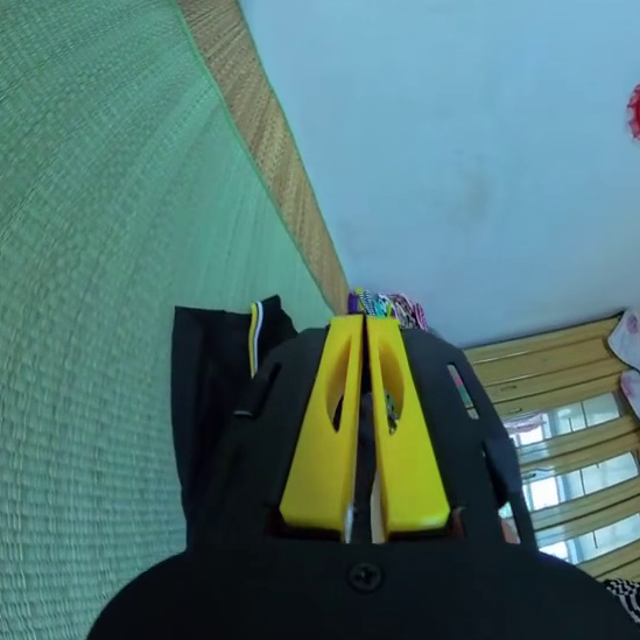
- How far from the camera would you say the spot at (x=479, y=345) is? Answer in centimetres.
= 205.2
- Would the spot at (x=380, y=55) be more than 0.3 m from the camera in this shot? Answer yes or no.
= Yes
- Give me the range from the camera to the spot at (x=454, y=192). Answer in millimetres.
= 997
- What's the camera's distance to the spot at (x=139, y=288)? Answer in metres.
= 0.294
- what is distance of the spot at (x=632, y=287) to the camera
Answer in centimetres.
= 142.0
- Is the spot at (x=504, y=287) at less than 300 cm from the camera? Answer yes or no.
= Yes
